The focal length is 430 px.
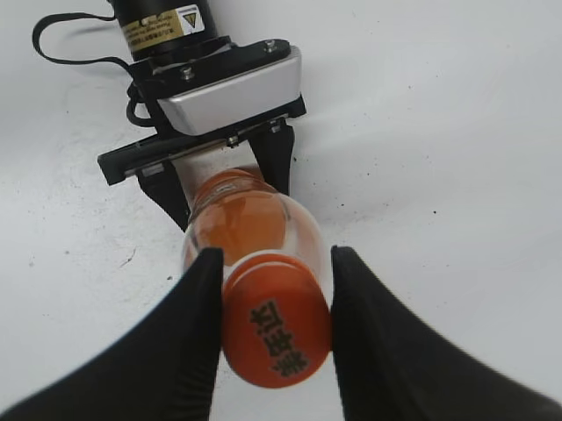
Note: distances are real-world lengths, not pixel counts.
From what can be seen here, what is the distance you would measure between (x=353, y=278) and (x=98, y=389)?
56mm

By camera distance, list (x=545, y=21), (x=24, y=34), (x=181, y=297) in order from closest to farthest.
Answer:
(x=181, y=297)
(x=24, y=34)
(x=545, y=21)

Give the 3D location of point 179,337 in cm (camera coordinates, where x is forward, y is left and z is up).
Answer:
(7.8, 1.9, -2.6)

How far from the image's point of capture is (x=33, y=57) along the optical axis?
31.8cm

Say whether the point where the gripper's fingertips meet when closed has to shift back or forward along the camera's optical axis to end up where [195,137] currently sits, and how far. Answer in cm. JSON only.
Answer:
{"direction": "forward", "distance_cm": 15.1}

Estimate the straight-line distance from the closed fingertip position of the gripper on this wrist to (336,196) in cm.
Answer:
24.0

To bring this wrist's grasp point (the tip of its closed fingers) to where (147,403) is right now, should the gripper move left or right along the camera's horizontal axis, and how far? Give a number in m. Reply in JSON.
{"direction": "left", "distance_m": 0.017}

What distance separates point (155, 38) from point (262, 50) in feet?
0.23

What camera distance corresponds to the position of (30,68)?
12.53 inches

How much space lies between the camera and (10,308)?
32.9cm

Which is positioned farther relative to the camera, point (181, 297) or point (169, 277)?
point (169, 277)

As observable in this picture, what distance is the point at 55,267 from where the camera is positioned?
1.085ft

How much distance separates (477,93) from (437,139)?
0.167 feet

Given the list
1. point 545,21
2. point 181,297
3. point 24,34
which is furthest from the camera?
point 545,21

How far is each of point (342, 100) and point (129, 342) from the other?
11.89 inches

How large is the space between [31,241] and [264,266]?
0.28 meters

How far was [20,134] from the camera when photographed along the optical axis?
32.0cm

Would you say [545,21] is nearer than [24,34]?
No

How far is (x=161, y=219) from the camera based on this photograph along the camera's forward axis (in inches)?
13.31

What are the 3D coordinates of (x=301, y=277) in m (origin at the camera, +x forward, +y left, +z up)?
(0.113, -0.005, -0.022)

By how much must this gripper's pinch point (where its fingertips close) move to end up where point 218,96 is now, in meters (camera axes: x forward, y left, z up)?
(0.088, 0.030, 0.073)

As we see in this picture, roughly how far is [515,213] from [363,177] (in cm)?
13.8

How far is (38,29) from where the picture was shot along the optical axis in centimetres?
28.1

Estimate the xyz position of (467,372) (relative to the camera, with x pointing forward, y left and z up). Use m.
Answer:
(0.066, -0.028, -0.027)

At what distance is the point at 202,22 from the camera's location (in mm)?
261

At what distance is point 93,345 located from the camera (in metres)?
0.34

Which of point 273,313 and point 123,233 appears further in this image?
point 123,233
